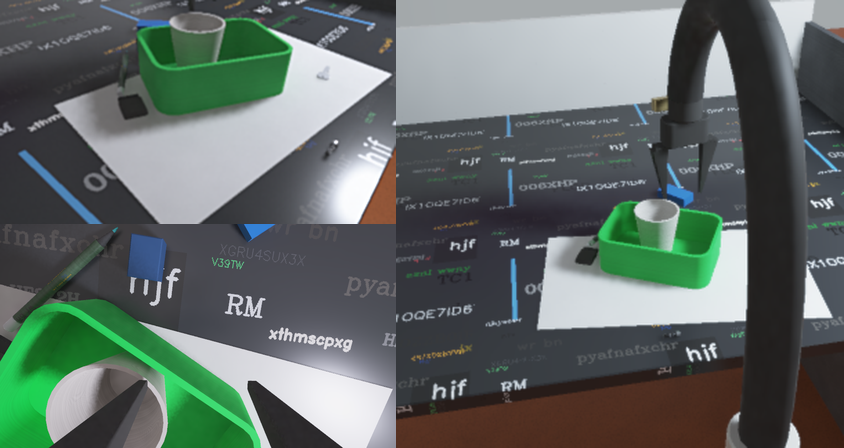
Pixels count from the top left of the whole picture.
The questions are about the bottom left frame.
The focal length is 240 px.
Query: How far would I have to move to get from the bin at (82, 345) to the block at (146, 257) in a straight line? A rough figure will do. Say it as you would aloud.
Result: One hundred eleven millimetres.
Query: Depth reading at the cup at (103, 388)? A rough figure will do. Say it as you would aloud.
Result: Two hundred thirty-two millimetres.
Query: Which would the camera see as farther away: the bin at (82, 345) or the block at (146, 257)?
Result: The bin.
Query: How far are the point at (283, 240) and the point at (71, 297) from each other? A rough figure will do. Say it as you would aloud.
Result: Two hundred eleven millimetres.
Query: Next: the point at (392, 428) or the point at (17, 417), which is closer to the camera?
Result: The point at (17, 417).
